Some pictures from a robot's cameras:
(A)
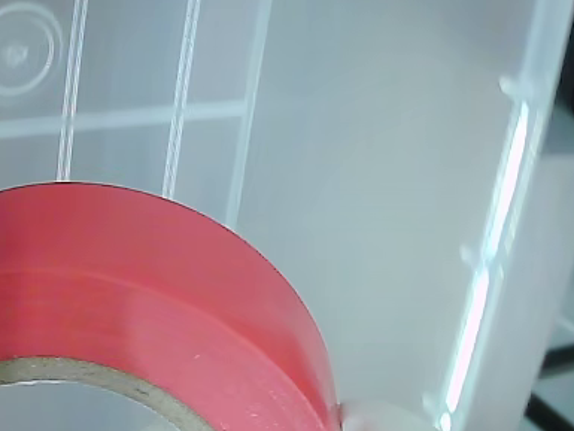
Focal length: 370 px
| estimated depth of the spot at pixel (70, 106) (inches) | 8.8 |
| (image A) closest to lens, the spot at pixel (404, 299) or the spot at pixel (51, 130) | spot at pixel (51, 130) |
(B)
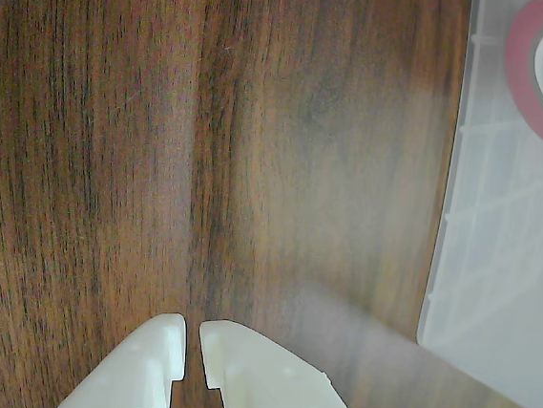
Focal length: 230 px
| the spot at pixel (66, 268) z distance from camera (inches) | 4.4 |
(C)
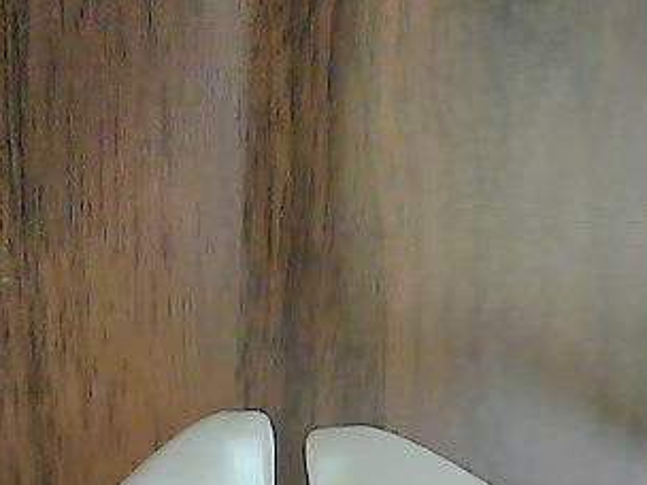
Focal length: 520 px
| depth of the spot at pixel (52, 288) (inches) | 5.3 |
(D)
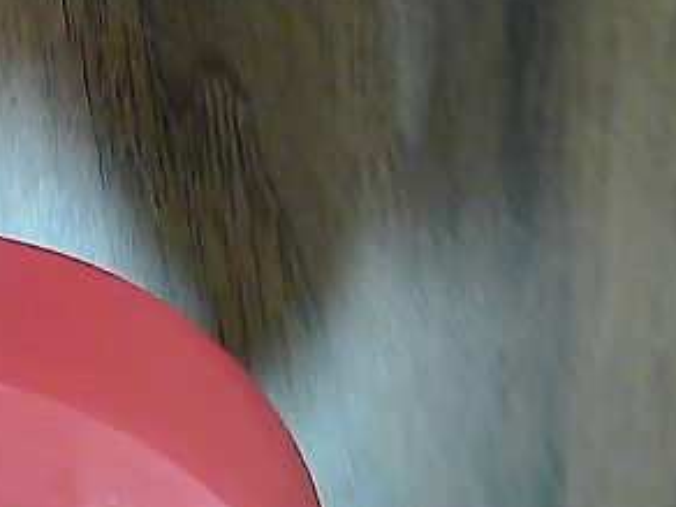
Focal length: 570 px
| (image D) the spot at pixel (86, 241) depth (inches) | 5.8 |
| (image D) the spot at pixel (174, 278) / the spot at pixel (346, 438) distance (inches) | 2.7 |
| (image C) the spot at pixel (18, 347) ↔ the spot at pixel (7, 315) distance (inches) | 0.3 |
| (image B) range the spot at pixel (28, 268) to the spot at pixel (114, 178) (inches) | 2.4 |
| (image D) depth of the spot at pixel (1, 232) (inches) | 5.8 |
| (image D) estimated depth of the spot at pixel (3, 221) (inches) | 5.7 |
